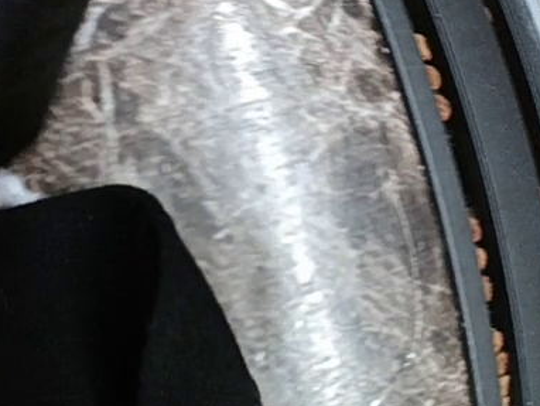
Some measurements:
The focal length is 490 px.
### How far off is the surface at [318, 328] from whoever took this picture in meters? Digits only.
0.106

### how far away is the surface at [539, 72] from the camera in this shot
(in meters) Digits only.
0.132

### Need depth of the surface at [467, 55] from the camera. (in meters) Digits only.
0.124

### What's the 3D distance the surface at [273, 219] to the surface at [318, 328] in meters? Digits only.
0.027

### Who's farther from the camera here, the surface at [30, 258] or the surface at [434, 234]?
surface at [434, 234]

### Camera distance of the surface at [400, 140] in meters? Digits only.
0.116

### What's the as-the-crow-flies distance from the surface at [30, 258] to the surface at [434, 234] in meters? Digits only.
0.094

### i need the depth for the surface at [273, 219]
(in meters) Digits only.
0.106

